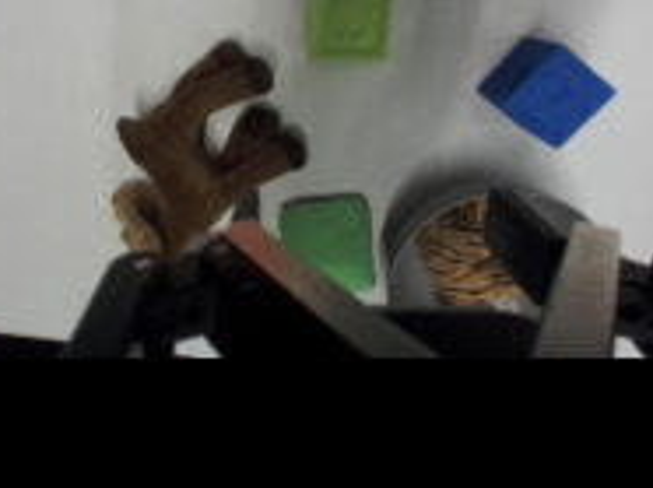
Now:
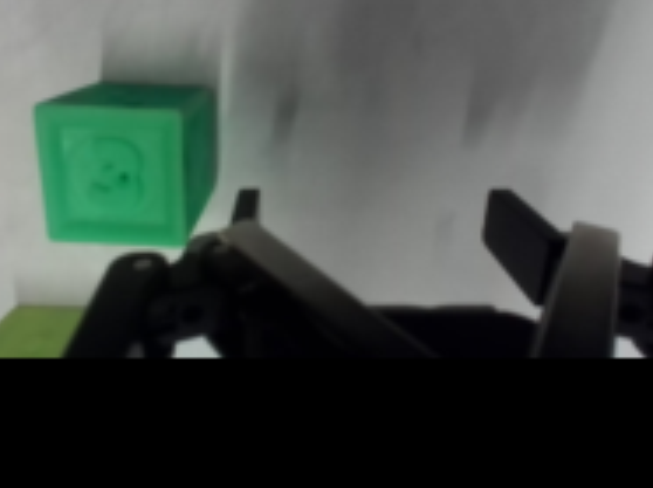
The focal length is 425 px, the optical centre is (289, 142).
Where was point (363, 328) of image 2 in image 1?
on the gripper
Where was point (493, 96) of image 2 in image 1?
out of view
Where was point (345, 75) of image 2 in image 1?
out of view
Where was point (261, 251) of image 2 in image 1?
on the gripper
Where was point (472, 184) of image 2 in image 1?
out of view
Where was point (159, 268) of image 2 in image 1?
on the gripper
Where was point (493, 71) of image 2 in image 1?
out of view
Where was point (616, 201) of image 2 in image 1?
out of view
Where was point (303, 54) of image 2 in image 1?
out of view
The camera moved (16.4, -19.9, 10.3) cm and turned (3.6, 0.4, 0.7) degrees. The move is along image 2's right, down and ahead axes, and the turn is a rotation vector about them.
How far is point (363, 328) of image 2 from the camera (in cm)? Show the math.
In image 1: it moves with the camera, so can't triangulate
Depth ≈ 7.4 cm
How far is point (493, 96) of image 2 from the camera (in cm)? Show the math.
In image 1: out of view, so can't triangulate
Depth ≈ 20.0 cm
